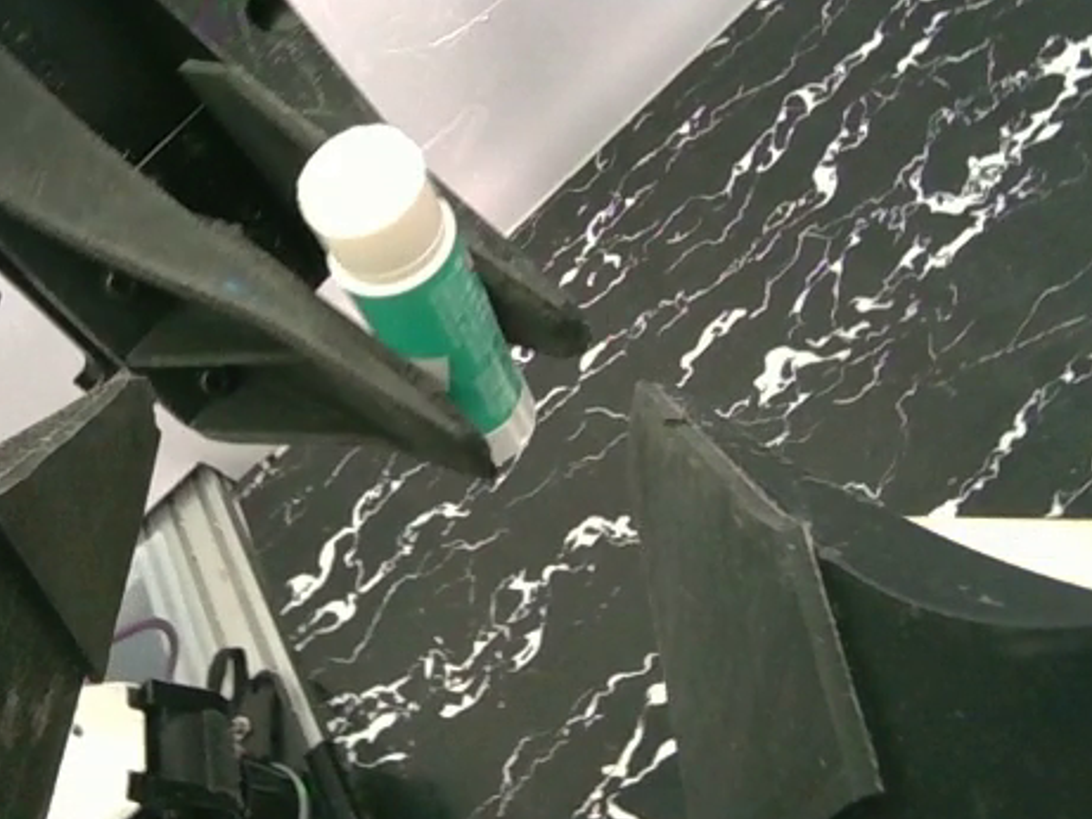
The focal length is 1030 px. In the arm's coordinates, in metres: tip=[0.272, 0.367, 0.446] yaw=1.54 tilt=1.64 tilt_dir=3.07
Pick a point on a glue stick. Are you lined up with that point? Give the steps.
Glue stick: at (375, 214)
Spot straight below the gripper: (445, 458)
Error right in the picture ≈ 0.015 m (measured parallel to the ground, though from here the point appears left of the landing spot)
Error up in the picture ≈ 0.010 m
Picture right, in the arm's axes = (cos(yaw), sin(yaw)) = (cos(1.54), sin(1.54)) = (0.031, 1.000)
Picture up, in the arm's axes = (-sin(yaw), cos(yaw)) = (-1.000, 0.031)
Move = error right × picture right + error up × picture up = 0.015 × (0.031, 1.000) + 0.010 × (-1.000, 0.031) = (-0.010, 0.015) m
Target = tip + move = (0.272, 0.367) + (-0.010, 0.015) = (0.262, 0.382) m
Distance to move = √((-0.010)² + 0.015²) = 0.018 m
Lined up (within 0.02 m)? 0.018 < 0.02, so yes
